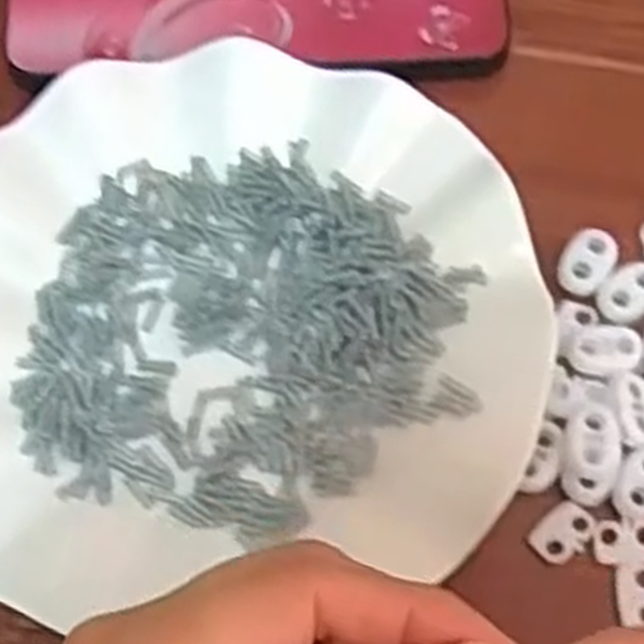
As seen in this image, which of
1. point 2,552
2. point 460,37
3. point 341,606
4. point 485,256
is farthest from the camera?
point 460,37

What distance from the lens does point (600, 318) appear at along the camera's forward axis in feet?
1.140

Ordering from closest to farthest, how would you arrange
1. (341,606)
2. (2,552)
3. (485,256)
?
1. (341,606)
2. (2,552)
3. (485,256)

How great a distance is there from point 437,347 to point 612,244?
0.223ft

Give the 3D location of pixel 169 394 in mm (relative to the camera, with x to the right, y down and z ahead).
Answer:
(-45, 22, 333)

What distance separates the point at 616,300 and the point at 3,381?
0.185 m

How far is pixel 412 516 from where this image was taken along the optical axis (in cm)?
30.7

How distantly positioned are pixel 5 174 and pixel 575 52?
19.4 centimetres

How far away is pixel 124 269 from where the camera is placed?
351mm

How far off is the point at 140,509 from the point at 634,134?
201 mm

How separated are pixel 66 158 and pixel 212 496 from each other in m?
0.116

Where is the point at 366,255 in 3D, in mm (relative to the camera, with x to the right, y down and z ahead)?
(13, -20, 342)

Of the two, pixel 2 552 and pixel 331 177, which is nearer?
pixel 2 552

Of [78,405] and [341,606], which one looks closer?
[341,606]

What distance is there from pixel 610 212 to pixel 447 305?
0.219 ft

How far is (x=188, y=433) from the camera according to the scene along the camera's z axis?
0.328 m

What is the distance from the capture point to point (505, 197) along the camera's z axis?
13.38 inches

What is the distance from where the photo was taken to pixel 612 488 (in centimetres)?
32.1

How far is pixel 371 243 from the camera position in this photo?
13.52 inches

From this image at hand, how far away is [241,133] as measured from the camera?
362 mm

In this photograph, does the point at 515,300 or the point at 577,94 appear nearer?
the point at 515,300

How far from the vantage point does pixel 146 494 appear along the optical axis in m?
0.321

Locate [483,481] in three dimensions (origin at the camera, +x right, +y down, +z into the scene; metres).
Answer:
(0.044, 0.044, 0.308)
